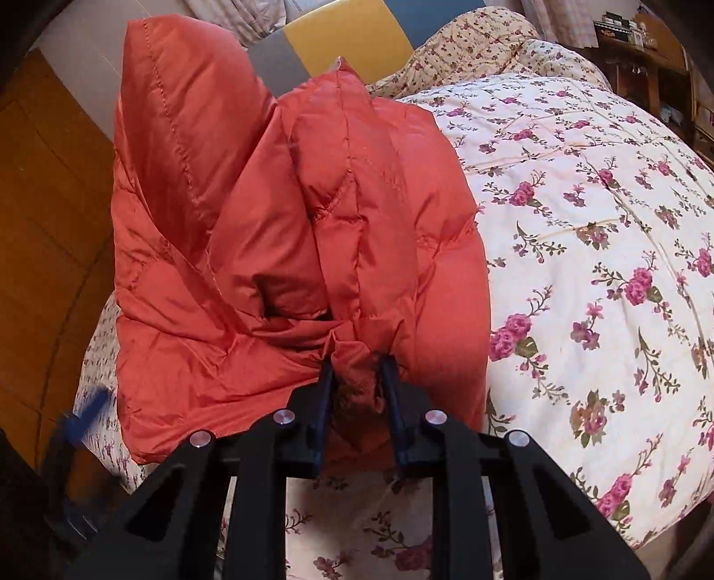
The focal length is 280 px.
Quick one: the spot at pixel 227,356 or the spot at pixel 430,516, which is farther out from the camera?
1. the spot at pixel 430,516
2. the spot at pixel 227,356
2. the spot at pixel 227,356
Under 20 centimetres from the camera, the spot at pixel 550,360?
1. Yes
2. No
1. Yes
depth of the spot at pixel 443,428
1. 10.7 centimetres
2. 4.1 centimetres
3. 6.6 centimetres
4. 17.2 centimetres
3. 6.6 centimetres
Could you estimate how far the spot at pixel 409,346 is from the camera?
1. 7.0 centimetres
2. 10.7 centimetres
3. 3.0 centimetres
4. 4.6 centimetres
2. 10.7 centimetres
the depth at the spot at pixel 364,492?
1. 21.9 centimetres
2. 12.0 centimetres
2. 12.0 centimetres
